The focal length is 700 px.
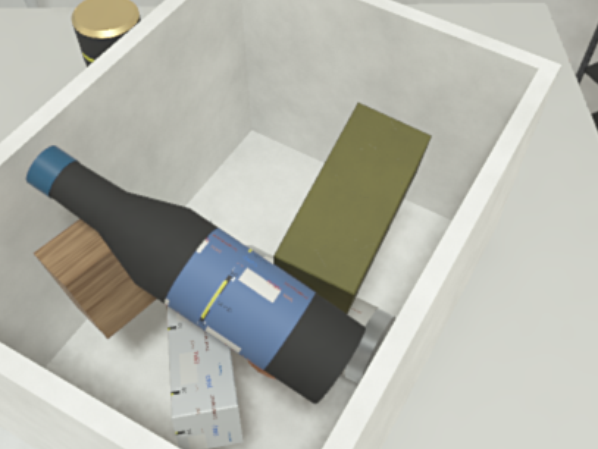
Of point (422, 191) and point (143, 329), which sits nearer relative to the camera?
point (143, 329)

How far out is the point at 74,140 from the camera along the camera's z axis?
52.1cm

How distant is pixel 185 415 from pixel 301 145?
1.269 feet

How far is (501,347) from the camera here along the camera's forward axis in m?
0.631

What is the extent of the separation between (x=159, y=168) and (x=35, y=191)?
0.150 m

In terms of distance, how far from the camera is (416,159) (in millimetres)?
500

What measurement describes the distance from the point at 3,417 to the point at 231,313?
223mm

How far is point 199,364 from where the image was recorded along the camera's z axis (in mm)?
466

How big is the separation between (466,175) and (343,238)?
224mm

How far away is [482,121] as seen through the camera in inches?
23.38

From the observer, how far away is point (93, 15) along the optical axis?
2.332 feet

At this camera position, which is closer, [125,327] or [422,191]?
[125,327]

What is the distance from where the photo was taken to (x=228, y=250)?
0.436 meters

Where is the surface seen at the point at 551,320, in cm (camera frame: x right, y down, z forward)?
(24.0, 9.1, 64.7)

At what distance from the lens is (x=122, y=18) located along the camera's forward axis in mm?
709

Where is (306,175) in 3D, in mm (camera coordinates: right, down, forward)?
(8, -52, 745)

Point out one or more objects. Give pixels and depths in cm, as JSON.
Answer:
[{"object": "block", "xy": [93, 278], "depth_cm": 47.2}, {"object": "bottle", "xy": [209, 278], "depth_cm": 42.6}]
